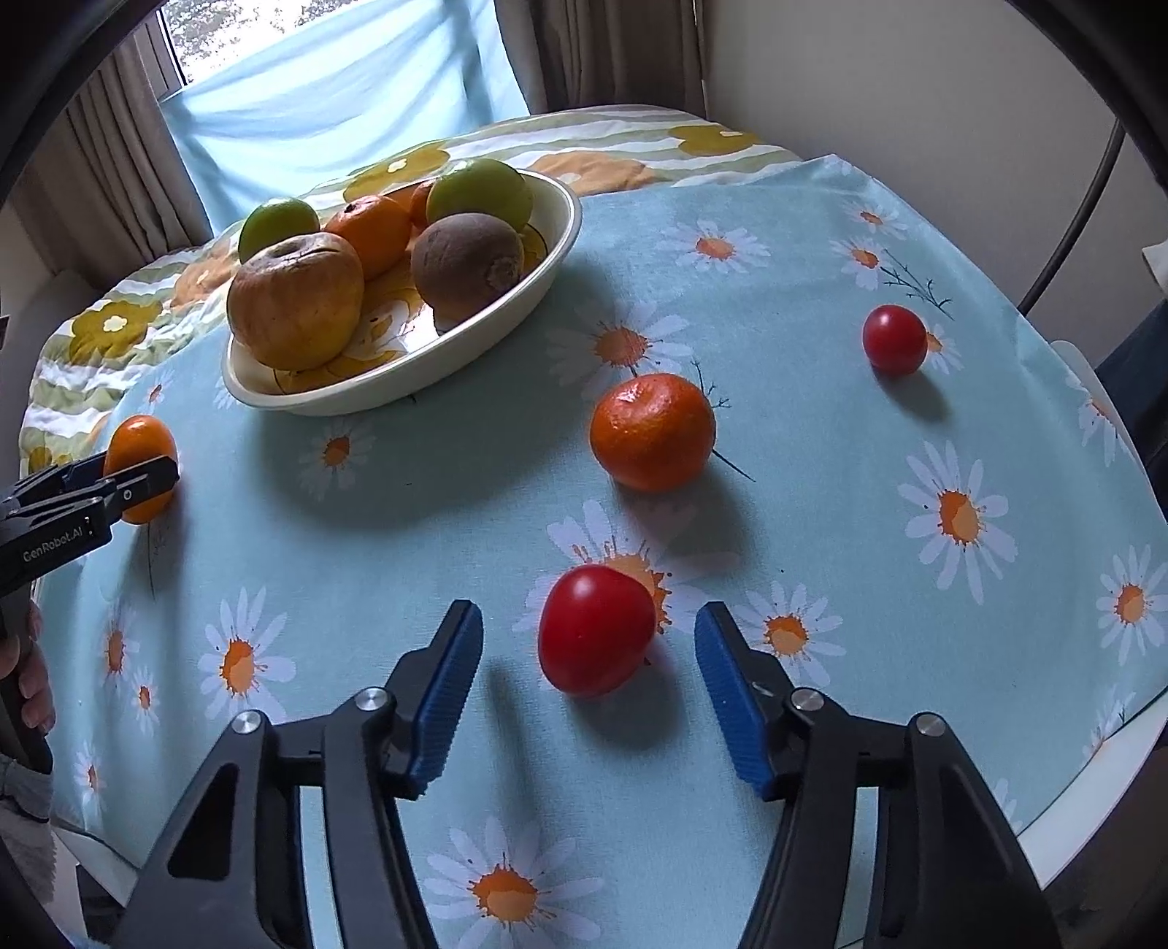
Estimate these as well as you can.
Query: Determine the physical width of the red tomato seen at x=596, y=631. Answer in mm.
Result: ~29 mm
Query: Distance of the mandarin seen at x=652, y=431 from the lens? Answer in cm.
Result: ~12.3 cm
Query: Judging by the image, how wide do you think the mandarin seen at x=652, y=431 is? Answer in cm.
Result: ~3.8 cm
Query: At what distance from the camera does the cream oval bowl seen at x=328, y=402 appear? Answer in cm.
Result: ~14.3 cm
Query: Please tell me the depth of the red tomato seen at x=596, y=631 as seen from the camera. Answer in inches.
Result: ~4.1 in
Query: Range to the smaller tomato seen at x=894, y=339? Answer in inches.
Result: ~5.7 in
